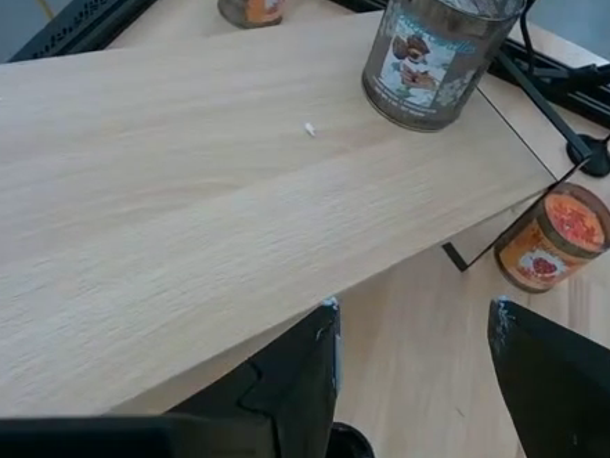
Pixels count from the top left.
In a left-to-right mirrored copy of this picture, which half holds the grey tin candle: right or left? Left.
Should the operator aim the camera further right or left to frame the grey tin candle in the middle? Right.
